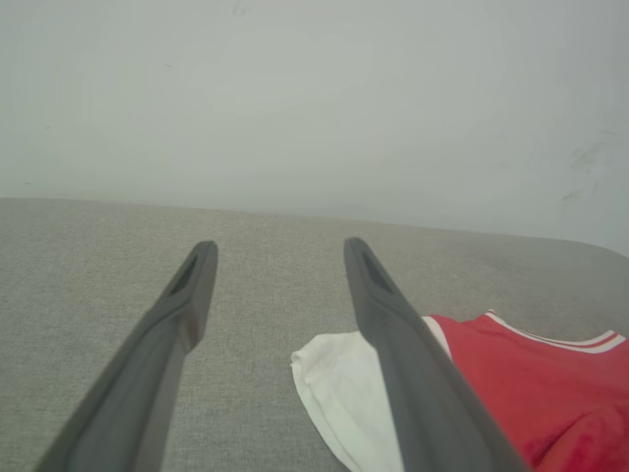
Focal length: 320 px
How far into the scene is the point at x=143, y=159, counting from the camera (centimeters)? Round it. 55 cm
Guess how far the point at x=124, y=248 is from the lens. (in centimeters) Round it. 33 cm
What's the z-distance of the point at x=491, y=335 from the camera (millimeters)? 292 mm
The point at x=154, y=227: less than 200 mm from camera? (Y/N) N
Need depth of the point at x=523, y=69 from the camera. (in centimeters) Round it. 57 cm
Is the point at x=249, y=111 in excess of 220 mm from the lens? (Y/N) Y
